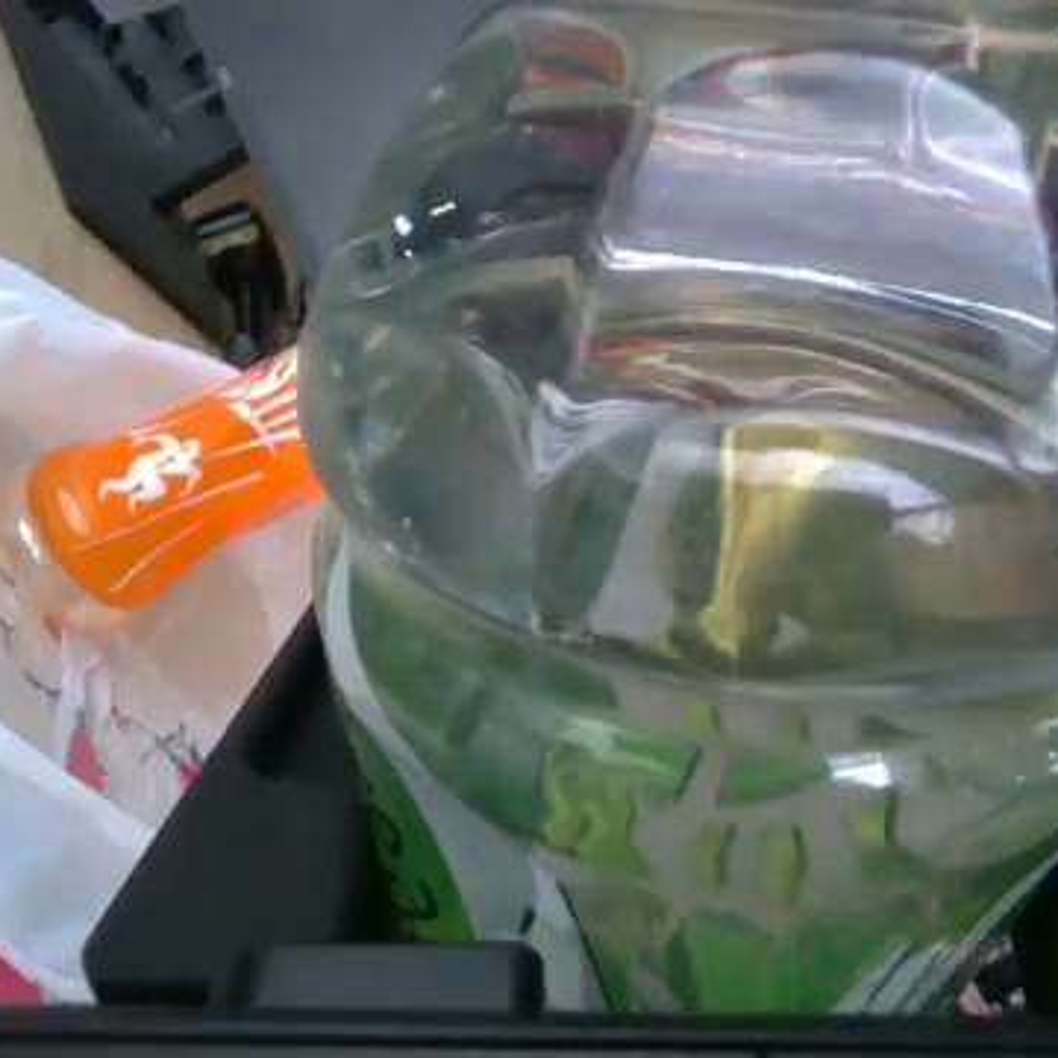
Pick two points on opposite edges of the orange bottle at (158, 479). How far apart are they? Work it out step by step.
Physical size ≈ 5.4 cm
Opposite edges: (136, 427), (194, 562)
Size in the image = sqrt((194 - 136)^2 + (562 - 427)^2) = 147 px
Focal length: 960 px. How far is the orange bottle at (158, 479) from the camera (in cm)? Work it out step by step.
Distance from the camera = focal length * physical size / size in the image = 960 * 5.4 / 147 = 35.3 cm
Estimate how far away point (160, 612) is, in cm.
41.1
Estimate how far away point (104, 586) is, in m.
0.355
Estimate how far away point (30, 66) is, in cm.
66.5
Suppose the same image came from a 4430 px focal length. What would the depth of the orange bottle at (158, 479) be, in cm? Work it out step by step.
Distance from the camera = focal length * physical size / size in the image = 4430 * 5.4 / 147 = 162.7 cm
